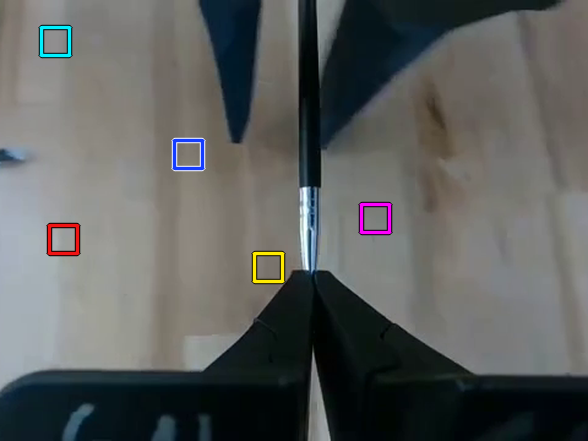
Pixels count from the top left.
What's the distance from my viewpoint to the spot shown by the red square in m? The depth is 0.133 m.
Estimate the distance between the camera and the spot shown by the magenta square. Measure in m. 0.138 m, roughly.
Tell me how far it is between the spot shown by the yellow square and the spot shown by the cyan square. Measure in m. The distance is about 0.115 m.
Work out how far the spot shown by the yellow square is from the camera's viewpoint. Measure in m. Roughly 0.134 m.
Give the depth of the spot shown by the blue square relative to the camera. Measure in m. It's roughly 0.139 m from the lens.
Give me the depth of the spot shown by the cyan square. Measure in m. Close to 0.143 m.
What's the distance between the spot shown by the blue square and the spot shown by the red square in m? The distance is about 0.052 m.
